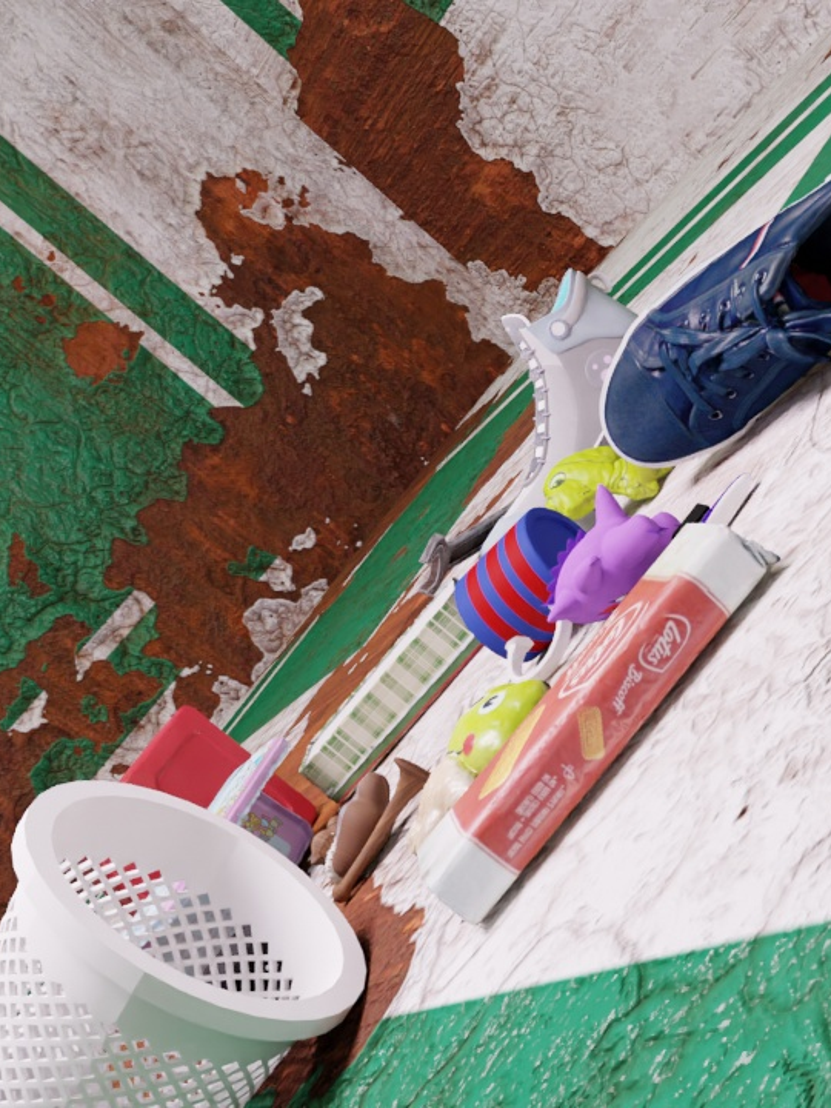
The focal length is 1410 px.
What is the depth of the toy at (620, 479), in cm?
103.9
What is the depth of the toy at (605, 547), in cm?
85.2
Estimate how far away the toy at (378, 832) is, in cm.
92.9
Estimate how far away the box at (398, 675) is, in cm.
120.2
